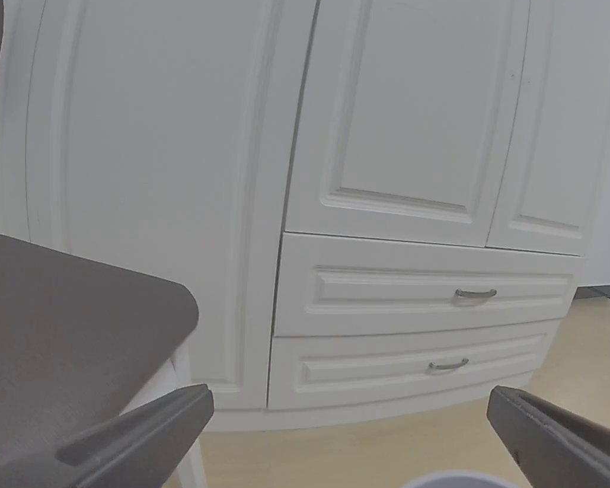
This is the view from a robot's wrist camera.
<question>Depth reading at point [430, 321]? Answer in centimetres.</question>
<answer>Around 56.7 cm</answer>
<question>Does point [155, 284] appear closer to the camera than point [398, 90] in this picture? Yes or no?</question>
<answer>Yes</answer>
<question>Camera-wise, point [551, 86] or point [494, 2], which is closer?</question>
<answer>Point [494, 2]</answer>
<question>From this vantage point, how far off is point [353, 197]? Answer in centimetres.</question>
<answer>Around 46.9 cm</answer>
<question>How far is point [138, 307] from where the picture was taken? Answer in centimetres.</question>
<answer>Around 22.2 cm</answer>
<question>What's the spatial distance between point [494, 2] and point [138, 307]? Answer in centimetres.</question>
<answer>Around 68.5 cm</answer>
